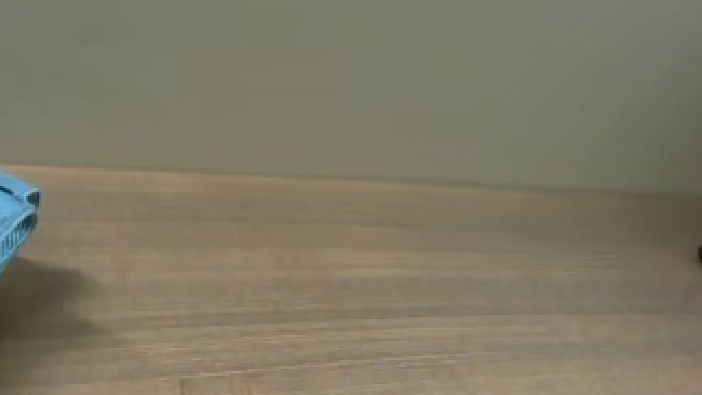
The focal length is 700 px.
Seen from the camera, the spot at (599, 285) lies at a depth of 576 mm.
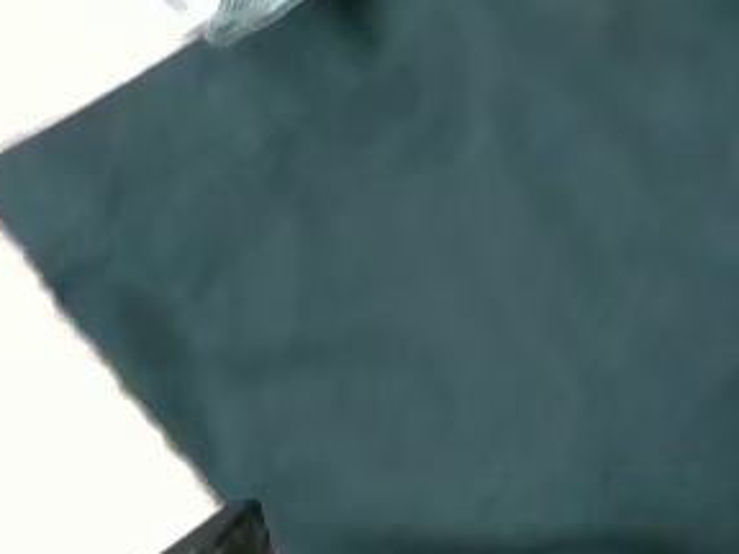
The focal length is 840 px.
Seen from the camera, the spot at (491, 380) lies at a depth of 297 mm.
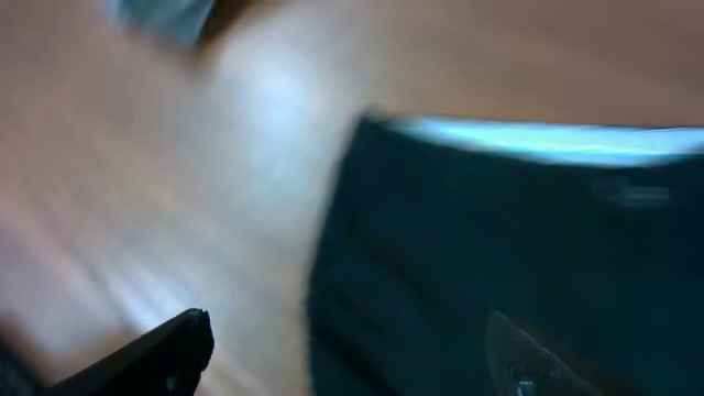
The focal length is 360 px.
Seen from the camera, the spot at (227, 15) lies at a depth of 383 mm.
